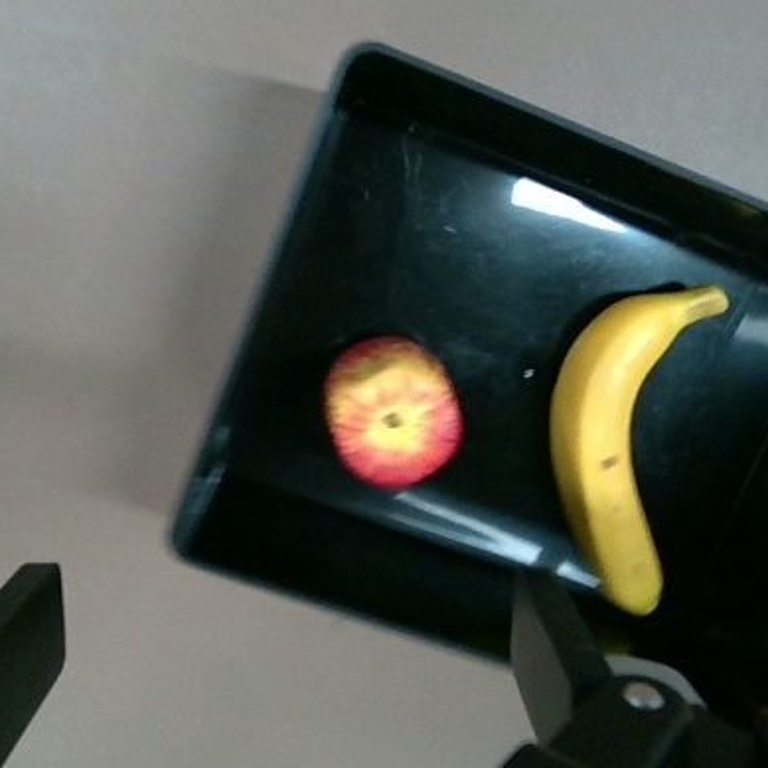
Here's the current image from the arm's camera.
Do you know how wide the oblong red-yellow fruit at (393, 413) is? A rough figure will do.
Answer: approx. 6 centimetres
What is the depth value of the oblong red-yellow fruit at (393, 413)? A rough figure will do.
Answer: approx. 37 centimetres
